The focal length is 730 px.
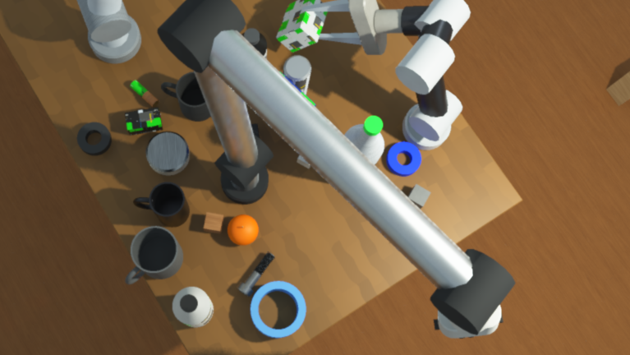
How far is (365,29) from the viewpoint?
4.636ft

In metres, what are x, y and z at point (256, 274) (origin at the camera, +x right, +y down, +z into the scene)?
(-0.113, 0.186, 1.412)

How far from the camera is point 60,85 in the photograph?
1.494 metres

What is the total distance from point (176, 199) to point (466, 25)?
1.427 metres

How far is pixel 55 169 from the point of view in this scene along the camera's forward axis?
2262 millimetres

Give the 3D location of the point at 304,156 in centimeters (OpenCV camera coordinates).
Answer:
(-1.3, -2.5, 88.8)

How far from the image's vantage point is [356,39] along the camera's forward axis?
4.863 ft

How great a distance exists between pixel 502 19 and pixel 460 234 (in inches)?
49.85

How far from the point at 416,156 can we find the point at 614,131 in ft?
4.059

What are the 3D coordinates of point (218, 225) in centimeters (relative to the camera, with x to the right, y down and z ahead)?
(-18.9, 9.4, 142.0)

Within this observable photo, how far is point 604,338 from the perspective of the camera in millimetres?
2284

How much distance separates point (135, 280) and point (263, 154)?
1.163 ft

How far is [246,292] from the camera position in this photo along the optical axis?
139.7cm

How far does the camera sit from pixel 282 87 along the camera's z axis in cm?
87.0

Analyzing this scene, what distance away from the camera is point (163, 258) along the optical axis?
4.673 ft

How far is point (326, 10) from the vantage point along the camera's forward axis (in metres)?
1.431

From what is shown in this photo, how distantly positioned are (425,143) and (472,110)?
99.0cm
